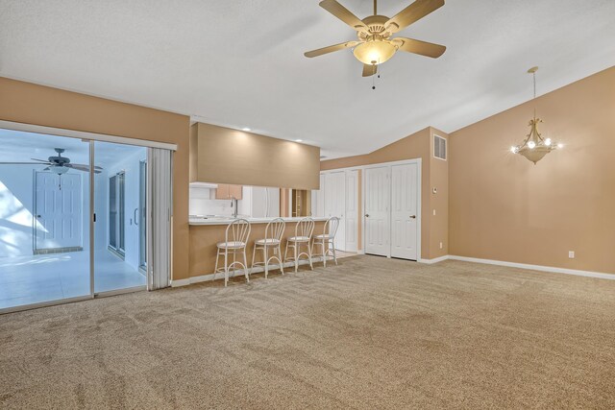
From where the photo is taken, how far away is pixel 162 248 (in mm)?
4414

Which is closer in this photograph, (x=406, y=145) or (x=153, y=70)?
(x=153, y=70)

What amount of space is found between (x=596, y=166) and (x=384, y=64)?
458 cm

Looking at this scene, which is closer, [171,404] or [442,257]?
[171,404]

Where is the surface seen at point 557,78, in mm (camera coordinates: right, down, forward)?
(4447, -2254, 5242)

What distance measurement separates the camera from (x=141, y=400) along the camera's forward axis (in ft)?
6.07

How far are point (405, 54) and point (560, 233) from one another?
189 inches

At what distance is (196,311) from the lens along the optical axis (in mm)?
3422

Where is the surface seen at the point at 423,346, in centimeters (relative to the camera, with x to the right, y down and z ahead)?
(103, 125, 262)

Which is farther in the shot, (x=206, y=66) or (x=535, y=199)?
(x=535, y=199)

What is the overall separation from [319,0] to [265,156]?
137 inches

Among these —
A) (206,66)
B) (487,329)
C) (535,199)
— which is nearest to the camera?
(487,329)

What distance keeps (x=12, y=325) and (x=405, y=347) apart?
3908 mm

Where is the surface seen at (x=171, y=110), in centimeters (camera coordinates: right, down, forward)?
(-205, -142, 446)

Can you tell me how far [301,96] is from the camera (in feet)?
15.0

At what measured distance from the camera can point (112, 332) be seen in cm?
284

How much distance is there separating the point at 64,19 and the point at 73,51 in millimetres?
444

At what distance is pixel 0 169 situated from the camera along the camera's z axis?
3912 mm

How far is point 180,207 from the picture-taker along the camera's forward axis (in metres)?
4.56

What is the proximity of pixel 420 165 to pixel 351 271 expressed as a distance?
116 inches

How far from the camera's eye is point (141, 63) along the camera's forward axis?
3320mm

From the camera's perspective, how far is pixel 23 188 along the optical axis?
4.14 metres

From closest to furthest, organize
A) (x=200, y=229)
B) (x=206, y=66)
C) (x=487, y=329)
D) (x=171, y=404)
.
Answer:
(x=171, y=404) < (x=487, y=329) < (x=206, y=66) < (x=200, y=229)
